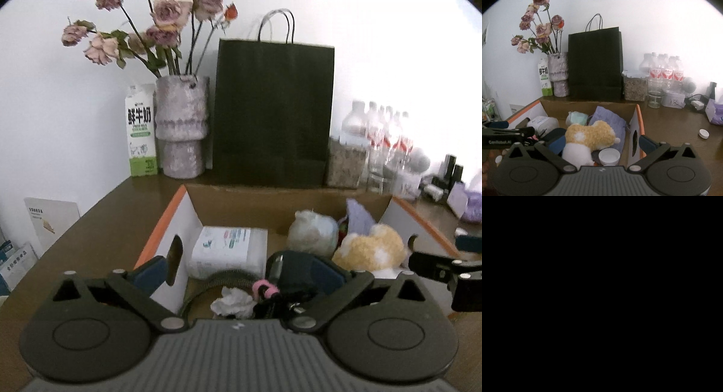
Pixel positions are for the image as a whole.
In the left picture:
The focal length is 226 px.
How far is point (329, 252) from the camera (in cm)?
25.0
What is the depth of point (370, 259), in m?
0.183
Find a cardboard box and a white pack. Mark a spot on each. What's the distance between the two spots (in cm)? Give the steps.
Cardboard box: at (192, 211), depth ≈ 30.7 cm
White pack: at (230, 252), depth ≈ 22.1 cm
Difference in the image plane ≈ 6.6 cm
Depth difference = 30.7 − 22.1 = 8.6 cm
Straight-line distance = √(difference in the image plane² + depth difference²) = √(6.6² + 8.6²) = 10.8 cm
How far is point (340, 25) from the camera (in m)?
0.419
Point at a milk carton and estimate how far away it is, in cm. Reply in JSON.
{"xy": [141, 130], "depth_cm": 49.3}
